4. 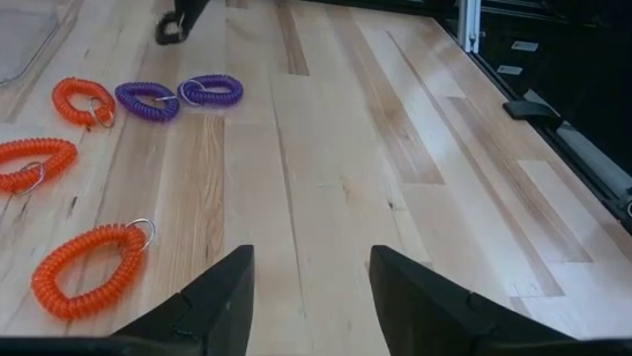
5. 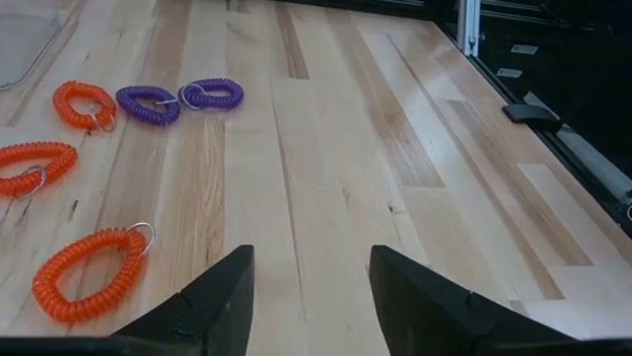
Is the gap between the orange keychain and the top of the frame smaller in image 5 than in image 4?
Yes.
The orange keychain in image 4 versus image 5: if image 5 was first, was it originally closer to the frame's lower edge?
No.
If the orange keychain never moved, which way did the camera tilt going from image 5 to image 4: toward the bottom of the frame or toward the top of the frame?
Toward the top of the frame.
